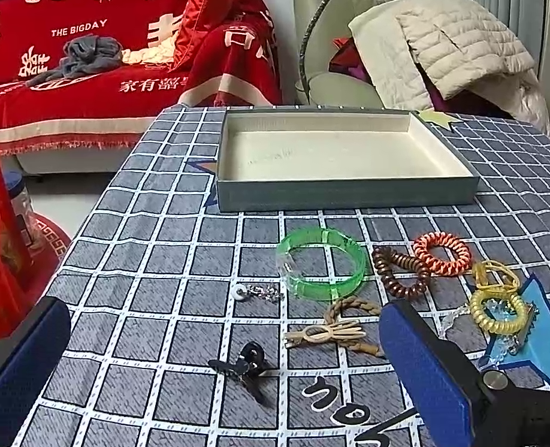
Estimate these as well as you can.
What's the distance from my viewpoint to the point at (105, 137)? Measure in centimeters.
approximately 112.9 centimeters
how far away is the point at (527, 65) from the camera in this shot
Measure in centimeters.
approximately 80.2 centimeters
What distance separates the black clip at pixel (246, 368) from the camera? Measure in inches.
approximately 8.2 inches
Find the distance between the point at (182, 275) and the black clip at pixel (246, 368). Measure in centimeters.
approximately 11.1 centimeters
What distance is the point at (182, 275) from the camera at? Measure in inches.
approximately 11.5 inches
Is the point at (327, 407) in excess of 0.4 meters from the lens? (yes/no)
no
